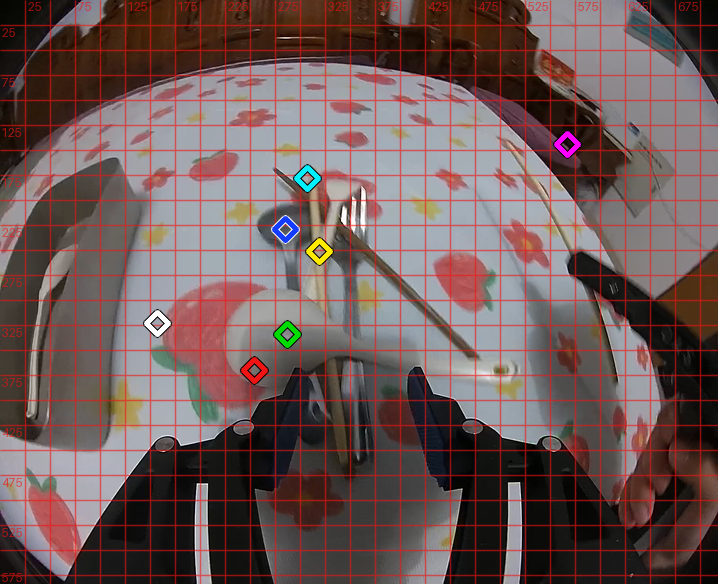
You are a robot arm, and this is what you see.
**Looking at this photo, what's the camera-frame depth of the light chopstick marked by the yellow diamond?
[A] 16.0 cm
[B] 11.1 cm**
[A] 16.0 cm

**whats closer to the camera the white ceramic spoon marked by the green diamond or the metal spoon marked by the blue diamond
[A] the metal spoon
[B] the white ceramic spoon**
[B] the white ceramic spoon

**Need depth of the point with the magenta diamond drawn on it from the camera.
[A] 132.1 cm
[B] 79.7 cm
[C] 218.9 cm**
[B] 79.7 cm

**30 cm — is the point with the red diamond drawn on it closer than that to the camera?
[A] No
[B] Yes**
[B] Yes

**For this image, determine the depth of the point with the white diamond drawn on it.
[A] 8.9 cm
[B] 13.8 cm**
[B] 13.8 cm

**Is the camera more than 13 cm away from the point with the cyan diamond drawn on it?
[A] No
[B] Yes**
[B] Yes

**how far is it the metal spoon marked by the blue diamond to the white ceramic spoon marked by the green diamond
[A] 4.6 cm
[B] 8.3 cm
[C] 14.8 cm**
[B] 8.3 cm

